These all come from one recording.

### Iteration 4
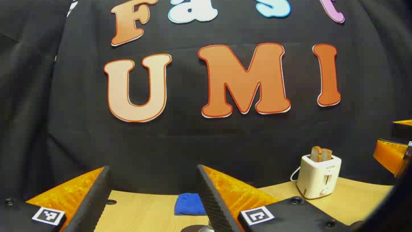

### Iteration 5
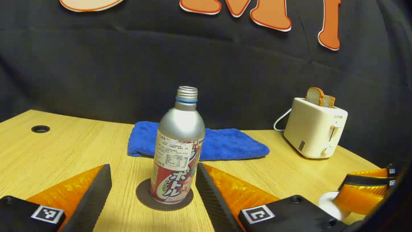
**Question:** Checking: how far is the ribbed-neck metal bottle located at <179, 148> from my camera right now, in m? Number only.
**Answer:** 0.179

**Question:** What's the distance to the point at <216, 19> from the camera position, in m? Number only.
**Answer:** 0.402

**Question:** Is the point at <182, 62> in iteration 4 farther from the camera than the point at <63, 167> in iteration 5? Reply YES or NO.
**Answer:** YES

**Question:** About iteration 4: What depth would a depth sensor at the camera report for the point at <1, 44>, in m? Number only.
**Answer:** 0.295

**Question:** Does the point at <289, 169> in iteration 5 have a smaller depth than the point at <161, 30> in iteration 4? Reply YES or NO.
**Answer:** YES

